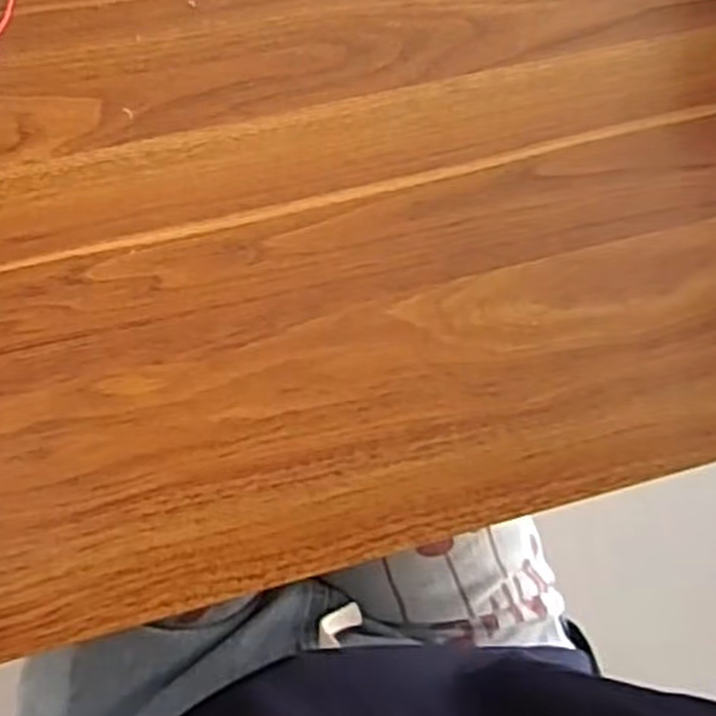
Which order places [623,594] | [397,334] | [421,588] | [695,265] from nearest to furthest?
[397,334]
[695,265]
[421,588]
[623,594]

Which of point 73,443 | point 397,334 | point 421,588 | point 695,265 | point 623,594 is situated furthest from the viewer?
point 623,594

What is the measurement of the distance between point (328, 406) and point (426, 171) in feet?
0.43

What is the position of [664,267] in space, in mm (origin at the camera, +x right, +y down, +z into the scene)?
(158, -52, 462)

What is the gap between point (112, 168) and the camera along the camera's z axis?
14.53 inches

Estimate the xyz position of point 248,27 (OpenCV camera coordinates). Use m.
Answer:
(-0.056, -0.170, 0.387)

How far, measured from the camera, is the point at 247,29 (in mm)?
387

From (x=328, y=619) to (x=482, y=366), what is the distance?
0.19 meters

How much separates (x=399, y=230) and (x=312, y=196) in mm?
48

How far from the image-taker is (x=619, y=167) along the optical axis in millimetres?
452

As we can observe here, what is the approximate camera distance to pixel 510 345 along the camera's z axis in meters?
0.43

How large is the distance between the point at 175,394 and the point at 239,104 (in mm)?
150

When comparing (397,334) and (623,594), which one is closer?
(397,334)

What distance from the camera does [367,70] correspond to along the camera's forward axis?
0.41 m

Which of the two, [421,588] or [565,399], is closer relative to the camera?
[565,399]

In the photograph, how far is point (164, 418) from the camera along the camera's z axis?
1.242 ft

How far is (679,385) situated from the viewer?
458 millimetres

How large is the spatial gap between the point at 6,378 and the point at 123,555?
10.0 centimetres

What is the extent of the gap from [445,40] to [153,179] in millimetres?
174

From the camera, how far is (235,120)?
38.7 cm

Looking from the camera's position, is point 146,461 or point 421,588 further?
point 421,588

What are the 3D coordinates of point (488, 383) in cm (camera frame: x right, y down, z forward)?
(6.1, 1.0, 42.6)

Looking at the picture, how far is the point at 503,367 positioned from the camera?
428 millimetres
